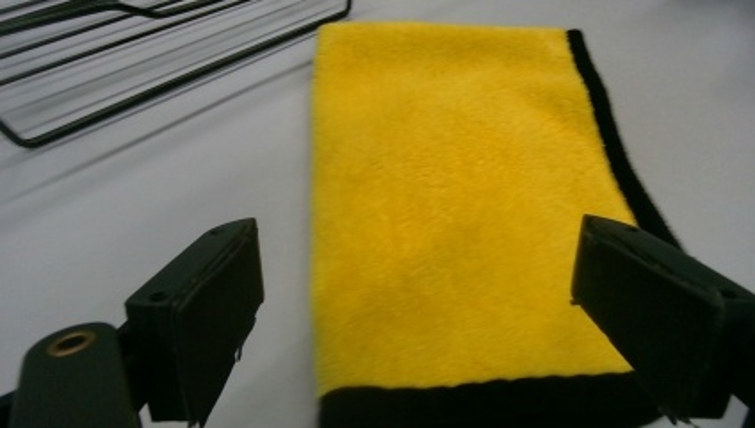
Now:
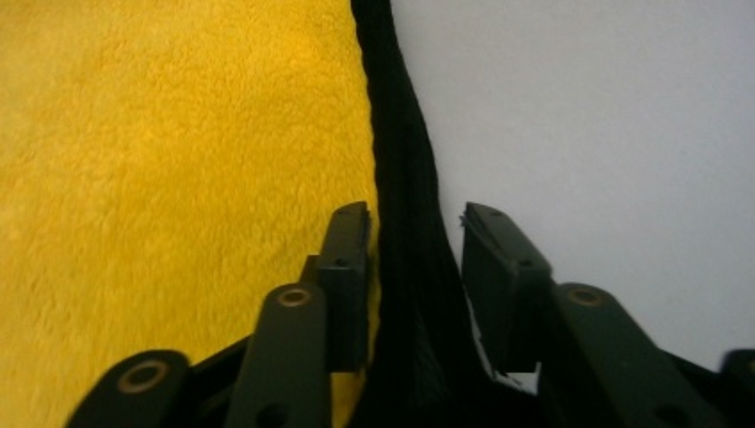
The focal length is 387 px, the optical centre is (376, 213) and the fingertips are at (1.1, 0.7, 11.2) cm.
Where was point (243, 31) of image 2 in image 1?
[502, 102]
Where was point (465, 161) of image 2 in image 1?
[667, 208]
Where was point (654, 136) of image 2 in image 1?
out of view
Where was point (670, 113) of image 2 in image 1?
out of view
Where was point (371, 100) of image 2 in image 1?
[609, 159]
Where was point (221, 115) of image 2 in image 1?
[506, 155]
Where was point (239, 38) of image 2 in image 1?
[501, 106]
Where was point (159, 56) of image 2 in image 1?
[451, 111]
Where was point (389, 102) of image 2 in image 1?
[620, 163]
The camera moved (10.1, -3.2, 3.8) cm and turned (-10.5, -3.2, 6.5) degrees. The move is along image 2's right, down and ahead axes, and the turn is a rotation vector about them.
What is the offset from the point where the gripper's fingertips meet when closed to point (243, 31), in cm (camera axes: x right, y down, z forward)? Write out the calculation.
In image 1: (502, 102)
Lens distortion: small
Corrected for the turn = (502, 102) rotated by (10.5, 3.2, -6.5) degrees = (518, 0)
Shift in x = 518 - 243 = 275 px
Pixels from centre = 518 - 376 = 142 px
Depth = (focal length * move right - pixels from centre * move ahead) / shift = (387 * 10.1 - 142 * 3.8) / 275 = (3908.7 - 539.6) / 275 = 3369.1 / 275 = 12.3 cm
Right of the camera = (x - centre x) * depth / focal length = (243 - 376) * 12.3 / 387 = -4.2 cm
Down from the camera = (y - centre y) * depth / focal length = (31 - 213) * 12.3 / 387 = -5.8 cm
From the fingertips = (right, down, depth) - fingertips = (-4.2, -5.8, 12.3) - (1.1, 0.7, 11.2) = (-5.3, -6.5, 1.1) cm
Between the fingers? no
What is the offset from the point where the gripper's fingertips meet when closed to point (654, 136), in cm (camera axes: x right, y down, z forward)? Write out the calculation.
In image 1: out of view, so can't triangulate
Estimated depth ~ 12.8 cm
Right of the camera = (x - centre x) * depth / focal length = (654 - 376) * 12.8 / 387 = 9.2 cm
Down from the camera = (y - centre y) * depth / focal length = (136 - 213) * 12.8 / 387 = -2.5 cm
From the fingertips = (right, down, depth) - fingertips = (9.2, -2.5, 12.8) - (1.1, 0.7, 11.2) = (8.1, -3.2, 1.6) cm
Between the fingers? no
